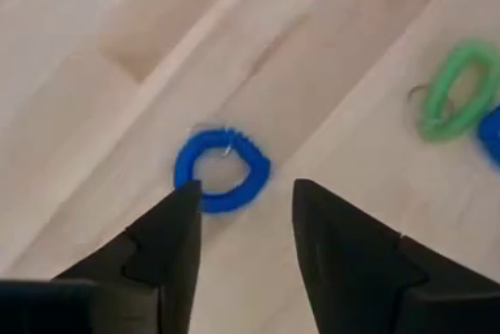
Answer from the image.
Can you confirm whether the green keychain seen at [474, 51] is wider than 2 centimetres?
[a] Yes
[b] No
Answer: [a]
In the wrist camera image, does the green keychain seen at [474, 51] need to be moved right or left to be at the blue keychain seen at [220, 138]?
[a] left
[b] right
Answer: [a]
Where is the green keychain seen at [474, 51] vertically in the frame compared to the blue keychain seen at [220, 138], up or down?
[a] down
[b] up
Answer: [b]
